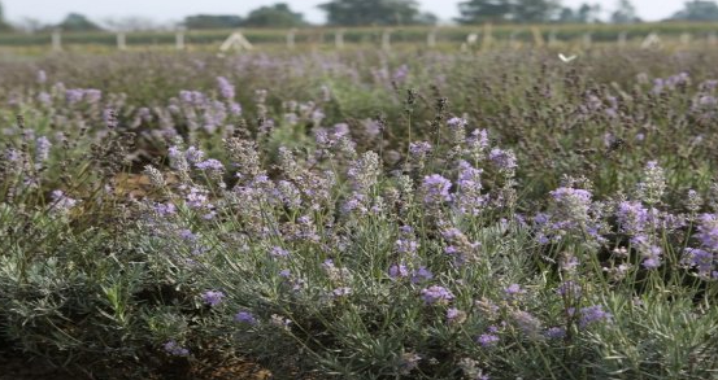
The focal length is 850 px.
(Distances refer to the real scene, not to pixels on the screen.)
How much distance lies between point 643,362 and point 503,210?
90cm

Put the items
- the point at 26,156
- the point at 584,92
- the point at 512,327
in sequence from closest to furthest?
1. the point at 512,327
2. the point at 26,156
3. the point at 584,92

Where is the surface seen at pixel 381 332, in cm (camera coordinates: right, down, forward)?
(6, 41, 242)

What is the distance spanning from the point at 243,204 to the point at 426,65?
5733 mm

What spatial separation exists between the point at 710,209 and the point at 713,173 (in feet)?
0.66

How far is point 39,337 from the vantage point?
9.65 ft

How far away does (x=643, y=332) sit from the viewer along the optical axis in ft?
7.26

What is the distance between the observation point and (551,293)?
99.8 inches

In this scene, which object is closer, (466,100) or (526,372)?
(526,372)

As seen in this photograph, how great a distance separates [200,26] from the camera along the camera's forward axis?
52.2m

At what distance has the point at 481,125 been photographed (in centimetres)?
517

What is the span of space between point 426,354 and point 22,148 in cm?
189

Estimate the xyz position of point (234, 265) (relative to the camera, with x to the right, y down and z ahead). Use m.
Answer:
(-0.39, 0.24, 2.69)

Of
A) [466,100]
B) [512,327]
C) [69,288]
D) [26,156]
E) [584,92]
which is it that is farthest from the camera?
[466,100]

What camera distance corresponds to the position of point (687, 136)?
4.77 m

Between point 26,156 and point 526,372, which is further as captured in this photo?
point 26,156

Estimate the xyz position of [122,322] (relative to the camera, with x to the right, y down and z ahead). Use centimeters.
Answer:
(-79, 44, 286)

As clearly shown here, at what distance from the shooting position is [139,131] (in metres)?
6.30

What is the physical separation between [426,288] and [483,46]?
8415 mm

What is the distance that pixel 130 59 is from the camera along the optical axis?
9.63 metres

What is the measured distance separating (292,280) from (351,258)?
391 millimetres

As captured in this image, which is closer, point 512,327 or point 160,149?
point 512,327

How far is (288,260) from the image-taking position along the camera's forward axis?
2.59 metres
